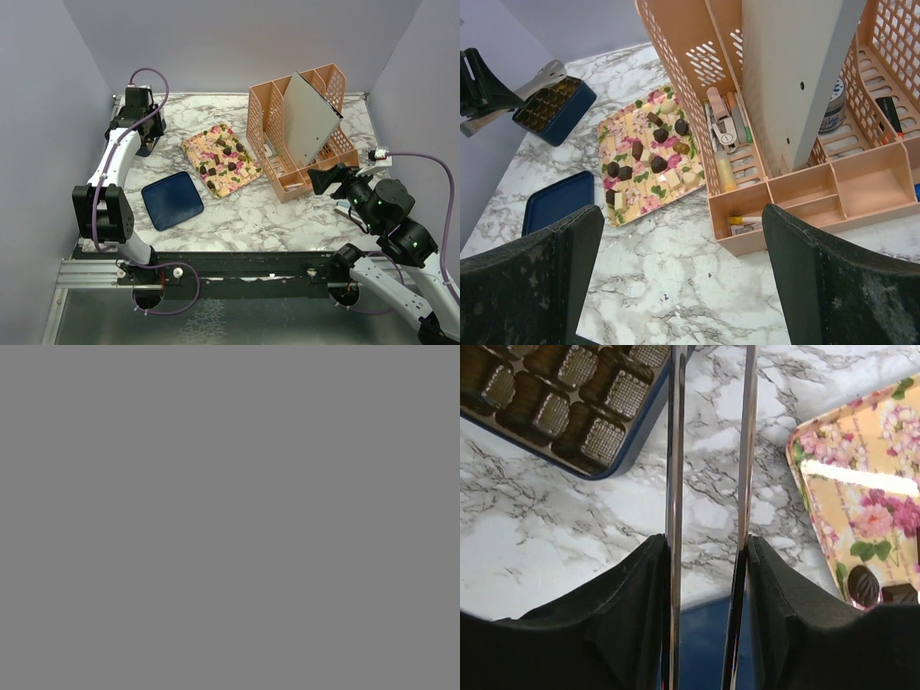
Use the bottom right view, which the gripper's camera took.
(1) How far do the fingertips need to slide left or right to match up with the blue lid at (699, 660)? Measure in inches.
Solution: 0.6 inches to the left
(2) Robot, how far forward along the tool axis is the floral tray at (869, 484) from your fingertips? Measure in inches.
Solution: around 5.2 inches
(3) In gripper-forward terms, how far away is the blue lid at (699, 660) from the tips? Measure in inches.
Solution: around 0.6 inches
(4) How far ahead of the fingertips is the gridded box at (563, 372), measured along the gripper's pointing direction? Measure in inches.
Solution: around 7.2 inches
